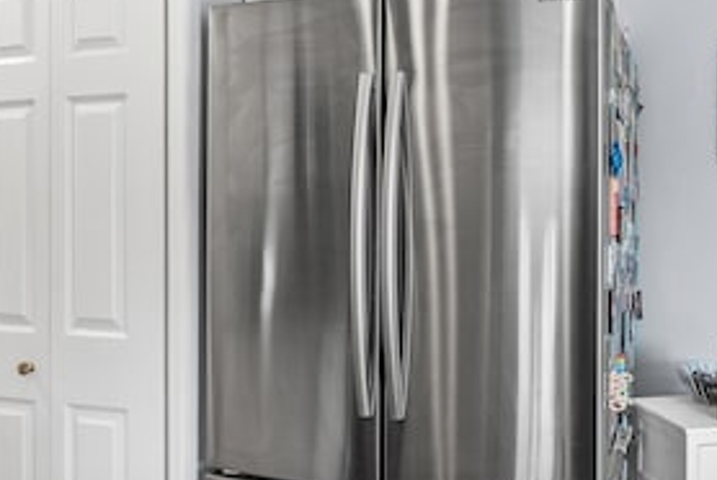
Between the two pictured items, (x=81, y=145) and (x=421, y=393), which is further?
(x=81, y=145)

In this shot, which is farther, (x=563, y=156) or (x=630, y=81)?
(x=630, y=81)

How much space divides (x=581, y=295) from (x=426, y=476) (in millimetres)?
518

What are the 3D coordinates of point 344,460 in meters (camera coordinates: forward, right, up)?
(1.84, -0.02, -0.49)

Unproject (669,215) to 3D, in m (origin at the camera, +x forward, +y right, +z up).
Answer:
(2.33, 0.94, 0.07)

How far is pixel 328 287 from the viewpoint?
6.05 ft

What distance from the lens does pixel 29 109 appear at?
226cm

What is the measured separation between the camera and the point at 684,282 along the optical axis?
7.60 feet

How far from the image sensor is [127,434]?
7.12 feet

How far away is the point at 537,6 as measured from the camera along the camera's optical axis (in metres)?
1.62

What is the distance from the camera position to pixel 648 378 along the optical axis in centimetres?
237

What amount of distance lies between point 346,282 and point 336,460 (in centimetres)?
40

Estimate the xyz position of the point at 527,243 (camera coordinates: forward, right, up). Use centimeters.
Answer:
(165, 36, -1)

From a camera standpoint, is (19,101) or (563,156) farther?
(19,101)

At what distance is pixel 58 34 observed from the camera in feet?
7.27

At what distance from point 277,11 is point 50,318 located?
1.02 metres

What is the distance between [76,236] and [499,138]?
117cm

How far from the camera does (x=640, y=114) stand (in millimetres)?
2334

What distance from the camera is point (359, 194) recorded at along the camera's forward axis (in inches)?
69.9

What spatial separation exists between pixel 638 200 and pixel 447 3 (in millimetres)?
977

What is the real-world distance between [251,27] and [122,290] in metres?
0.75
